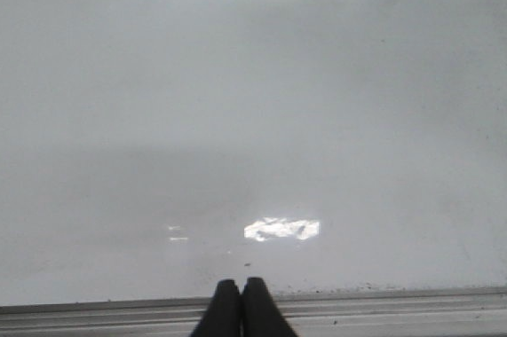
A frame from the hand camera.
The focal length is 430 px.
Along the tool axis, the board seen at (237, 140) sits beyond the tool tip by 8.2 centimeters.
